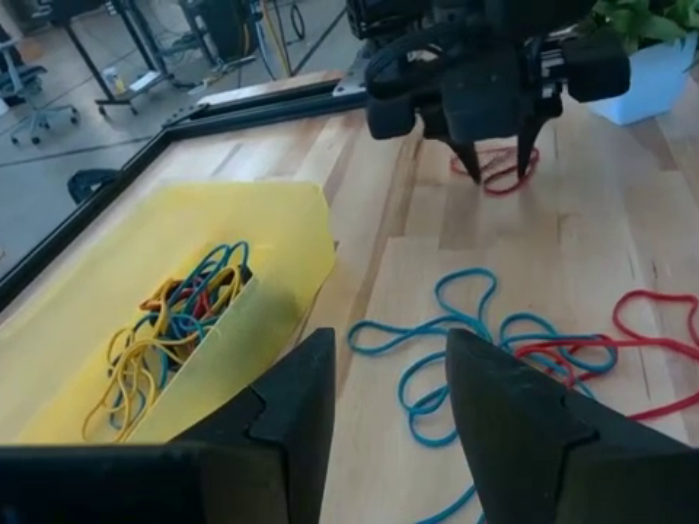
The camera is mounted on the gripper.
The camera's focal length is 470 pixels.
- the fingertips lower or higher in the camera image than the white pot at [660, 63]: Lower
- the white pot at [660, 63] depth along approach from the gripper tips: 30.4 cm
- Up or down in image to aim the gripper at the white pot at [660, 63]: Up
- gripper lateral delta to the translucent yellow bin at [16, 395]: Left 25.7 cm
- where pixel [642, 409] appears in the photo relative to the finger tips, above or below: Below
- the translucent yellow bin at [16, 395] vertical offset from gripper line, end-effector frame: Down 15.2 cm
